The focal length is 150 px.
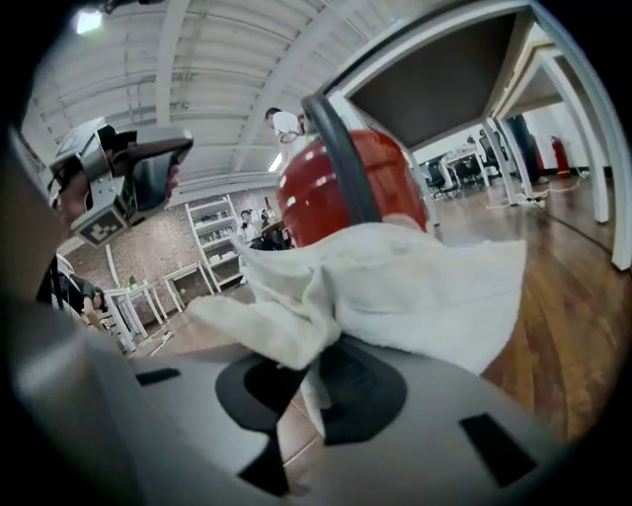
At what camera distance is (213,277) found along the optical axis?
2.790m

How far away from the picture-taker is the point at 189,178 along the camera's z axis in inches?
116.62

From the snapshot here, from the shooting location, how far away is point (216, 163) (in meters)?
3.083

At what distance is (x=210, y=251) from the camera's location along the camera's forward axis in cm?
310.8

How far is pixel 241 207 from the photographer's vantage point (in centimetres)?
385.5

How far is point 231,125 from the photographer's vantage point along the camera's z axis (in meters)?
2.209

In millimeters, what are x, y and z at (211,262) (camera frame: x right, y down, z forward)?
(-2240, 245, 2818)

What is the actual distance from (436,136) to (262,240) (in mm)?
3149

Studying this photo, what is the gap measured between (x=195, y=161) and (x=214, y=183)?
0.809 m

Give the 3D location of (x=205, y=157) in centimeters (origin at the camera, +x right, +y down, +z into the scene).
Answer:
(-257.6, -217.7, 267.6)

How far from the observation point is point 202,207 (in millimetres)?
2725

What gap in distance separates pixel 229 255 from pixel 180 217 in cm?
166.4

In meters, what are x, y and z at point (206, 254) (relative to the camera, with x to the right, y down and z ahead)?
(-2.564, 0.083, 3.045)

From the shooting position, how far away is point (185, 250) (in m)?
2.860

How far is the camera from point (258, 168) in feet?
13.413
